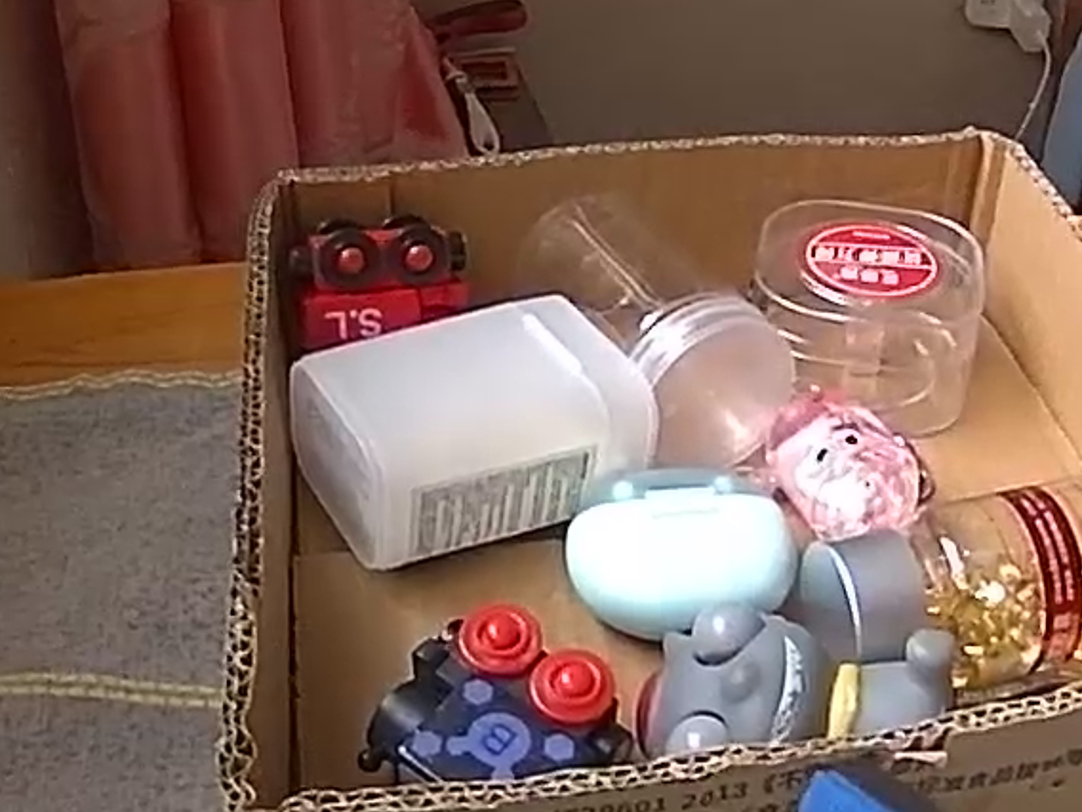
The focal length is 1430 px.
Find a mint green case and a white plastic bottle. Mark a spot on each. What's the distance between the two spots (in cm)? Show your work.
Mint green case: pixel (675, 549), depth ≈ 34.9 cm
White plastic bottle: pixel (469, 426), depth ≈ 36.1 cm
Difference in the image plane ≈ 6.0 cm
Depth difference = 36.1 − 34.9 = 1.2 cm
Straight-line distance = √(difference in the image plane² + depth difference²) = √(6.0² + 1.2²) = 6.1 cm
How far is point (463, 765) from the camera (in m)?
0.30
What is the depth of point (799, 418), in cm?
37.7
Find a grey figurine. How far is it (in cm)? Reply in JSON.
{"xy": [738, 679], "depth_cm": 29.6}
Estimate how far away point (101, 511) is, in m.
0.43
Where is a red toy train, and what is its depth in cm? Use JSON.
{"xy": [381, 281], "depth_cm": 42.9}
